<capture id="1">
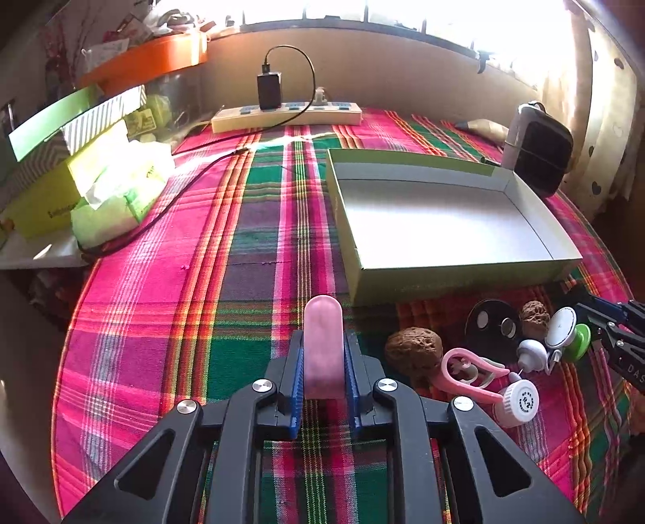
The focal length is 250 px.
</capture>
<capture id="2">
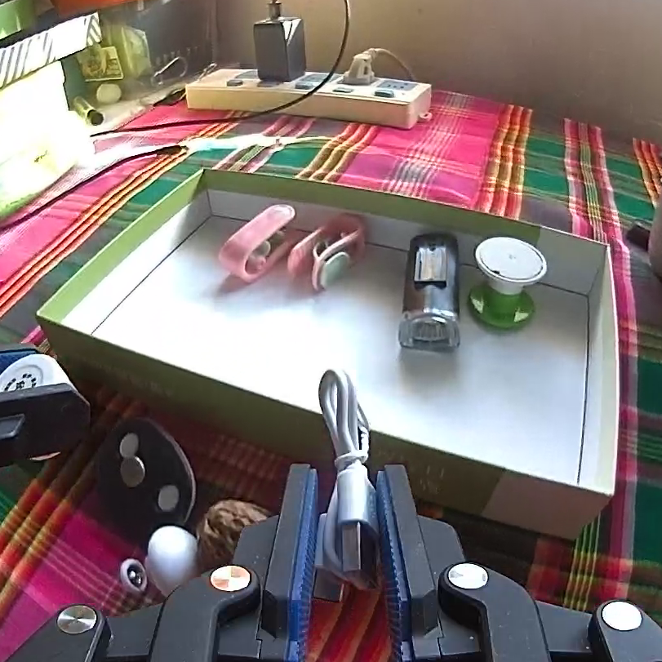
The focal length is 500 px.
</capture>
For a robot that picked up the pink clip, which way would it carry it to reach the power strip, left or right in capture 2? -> right
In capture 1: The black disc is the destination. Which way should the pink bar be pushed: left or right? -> right
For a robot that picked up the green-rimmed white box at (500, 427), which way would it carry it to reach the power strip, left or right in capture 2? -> left
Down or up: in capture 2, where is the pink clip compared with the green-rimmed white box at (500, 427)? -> up
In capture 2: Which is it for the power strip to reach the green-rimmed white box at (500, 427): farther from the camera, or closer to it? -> closer
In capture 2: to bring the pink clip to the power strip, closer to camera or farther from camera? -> farther
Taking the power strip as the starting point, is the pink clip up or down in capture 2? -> down
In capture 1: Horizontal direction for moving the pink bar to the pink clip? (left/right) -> right
